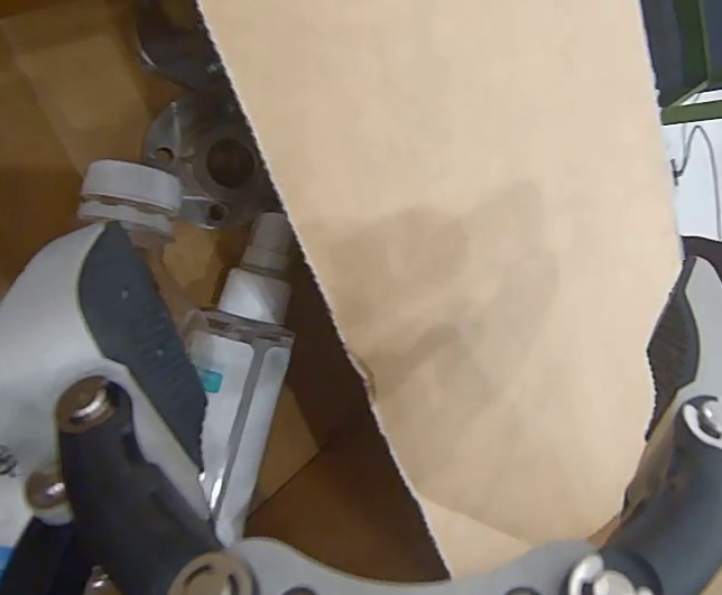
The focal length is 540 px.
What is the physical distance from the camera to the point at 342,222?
0.416 feet

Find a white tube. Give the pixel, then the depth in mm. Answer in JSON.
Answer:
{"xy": [240, 356], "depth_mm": 212}

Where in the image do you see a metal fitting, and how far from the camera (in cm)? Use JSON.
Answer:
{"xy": [212, 163], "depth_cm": 21.2}

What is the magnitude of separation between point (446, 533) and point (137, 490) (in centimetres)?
11.8

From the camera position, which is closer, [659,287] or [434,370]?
[434,370]

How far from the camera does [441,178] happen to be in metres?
0.136

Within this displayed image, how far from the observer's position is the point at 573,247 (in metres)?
0.163

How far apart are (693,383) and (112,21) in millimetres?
221

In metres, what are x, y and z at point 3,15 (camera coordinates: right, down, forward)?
(-0.120, -0.094, 0.175)

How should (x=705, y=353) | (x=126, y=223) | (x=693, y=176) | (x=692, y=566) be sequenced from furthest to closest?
(x=693, y=176), (x=126, y=223), (x=705, y=353), (x=692, y=566)

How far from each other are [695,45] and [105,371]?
4.126 ft

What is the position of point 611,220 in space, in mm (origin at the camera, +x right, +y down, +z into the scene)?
(83, -25, 168)

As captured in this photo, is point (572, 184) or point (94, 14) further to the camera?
point (94, 14)

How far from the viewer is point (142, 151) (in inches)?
8.32

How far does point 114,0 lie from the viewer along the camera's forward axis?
197 millimetres

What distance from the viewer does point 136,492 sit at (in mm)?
73

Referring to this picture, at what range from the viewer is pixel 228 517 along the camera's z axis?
0.218 m

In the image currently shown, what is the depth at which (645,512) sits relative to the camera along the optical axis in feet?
0.229

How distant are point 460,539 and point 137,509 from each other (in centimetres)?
12.4
